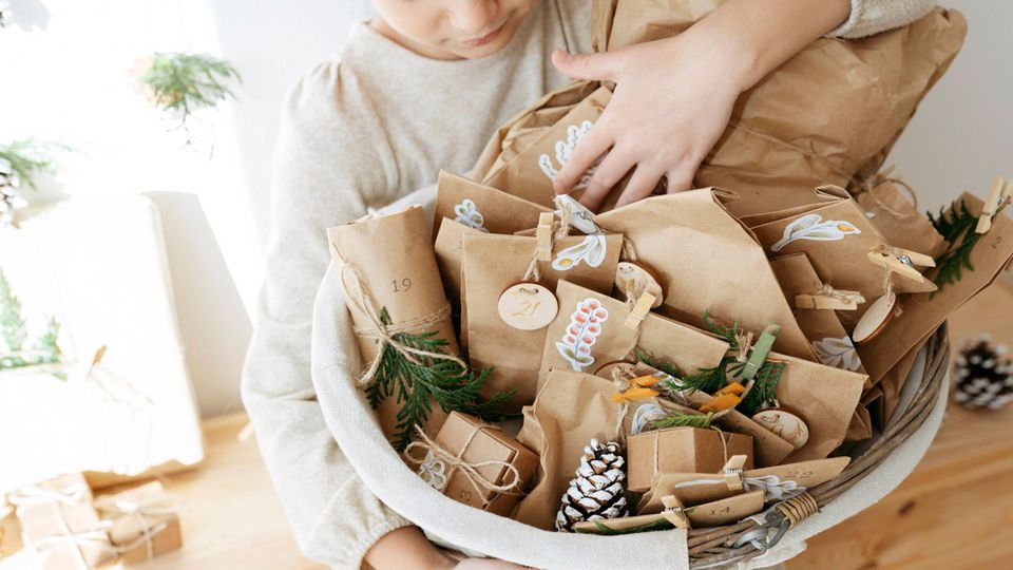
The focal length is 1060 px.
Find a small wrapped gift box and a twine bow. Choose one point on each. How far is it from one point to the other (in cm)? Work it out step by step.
Small wrapped gift box: at (476, 463), depth ≈ 65.0 cm
Twine bow: at (388, 329), depth ≈ 67.9 cm
Difference across the image ≈ 9.9 cm
Depth difference = 67.9 - 65.0 = 2.9 cm
Total distance = √(difference across the image² + depth difference²) = √(9.9² + 2.9²) = 10.3 cm
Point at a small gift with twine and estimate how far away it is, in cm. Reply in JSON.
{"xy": [393, 301], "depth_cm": 68.0}
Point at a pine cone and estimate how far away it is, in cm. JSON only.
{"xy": [595, 487], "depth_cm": 63.2}
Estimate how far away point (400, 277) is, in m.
0.680
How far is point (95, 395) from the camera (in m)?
0.918
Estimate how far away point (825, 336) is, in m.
0.680
